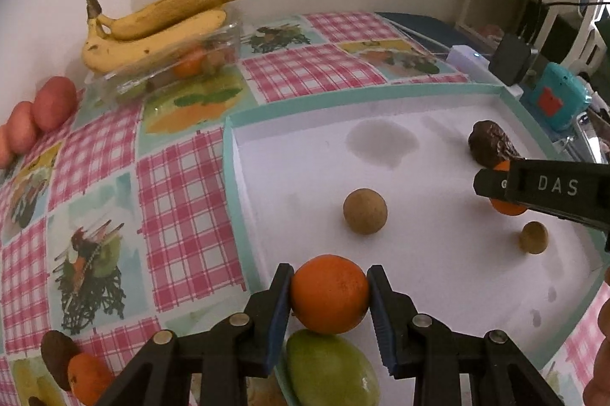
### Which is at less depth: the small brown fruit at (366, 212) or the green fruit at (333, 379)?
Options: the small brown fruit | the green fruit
the green fruit

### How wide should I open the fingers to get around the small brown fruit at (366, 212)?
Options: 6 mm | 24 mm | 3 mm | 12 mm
24 mm

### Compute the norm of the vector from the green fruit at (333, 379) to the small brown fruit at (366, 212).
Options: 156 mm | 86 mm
86 mm

